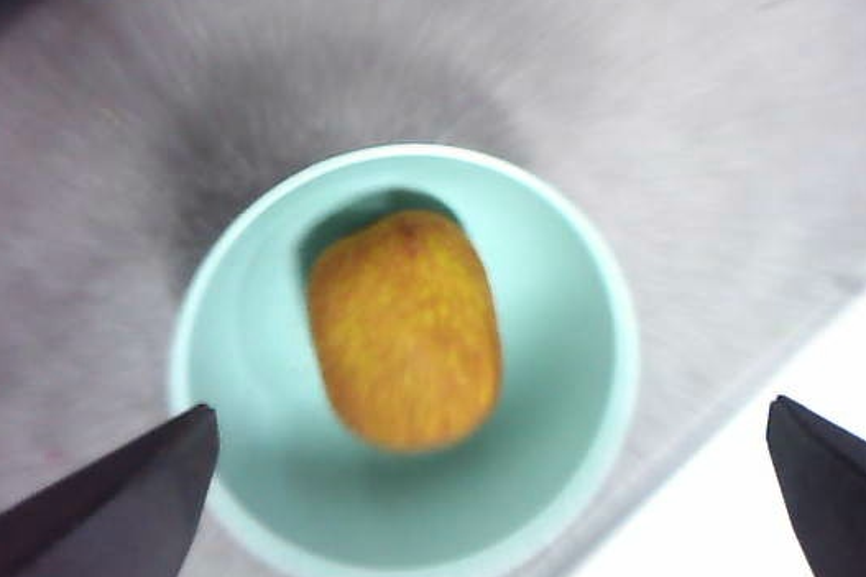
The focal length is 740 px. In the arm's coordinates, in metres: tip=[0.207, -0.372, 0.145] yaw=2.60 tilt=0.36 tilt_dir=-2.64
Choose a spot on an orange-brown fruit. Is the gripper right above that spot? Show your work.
Orange-brown fruit: pixel (405, 331)
Spot straight below the gripper: (442, 333)
Error right in the picture ~ -0.010 m
Error up in the picture ~ 0.002 m
Picture right, in the arm's axes = (cos(yaw), sin(yaw)) = (cos(2.60), sin(2.60)) = (-0.857, 0.516)
Picture up, in the arm's axes = (-sin(yaw), cos(yaw)) = (-0.516, -0.857)
Move = error right * picture right + error up * picture up = -0.010 * (-0.857, 0.516) + 0.002 * (-0.516, -0.857) = (0.008, -0.007) m
New position = tip + move = (0.207, -0.372) + (0.008, -0.007) = (0.215, -0.379) m
Distance to move = sqrt(0.008**2 + (-0.007)**2) = 0.011 m
Lined up (within 0.02 m)? 0.011 < 0.02, so yes
